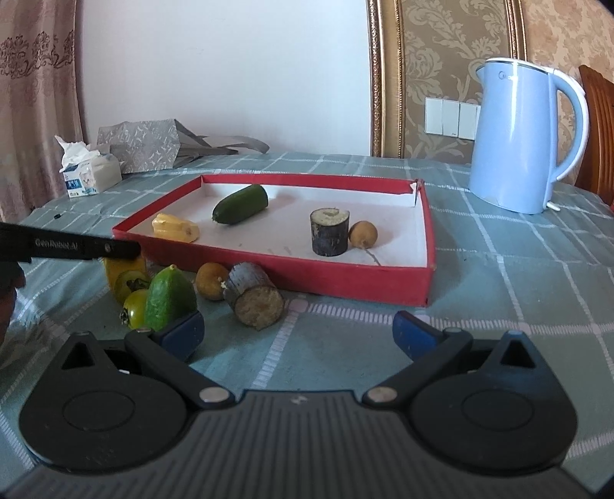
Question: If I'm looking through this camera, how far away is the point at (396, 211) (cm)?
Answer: I'd say 32.8 centimeters.

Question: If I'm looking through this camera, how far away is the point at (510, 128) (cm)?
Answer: I'd say 31.0 centimeters.

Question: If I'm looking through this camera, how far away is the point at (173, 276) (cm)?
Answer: I'd say 14.1 centimeters.

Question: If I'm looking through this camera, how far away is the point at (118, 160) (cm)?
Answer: I'd say 60.3 centimeters.

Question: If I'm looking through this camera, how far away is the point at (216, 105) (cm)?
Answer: I'd say 81.6 centimeters.

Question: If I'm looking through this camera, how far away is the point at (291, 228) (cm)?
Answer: I'd say 31.3 centimeters.

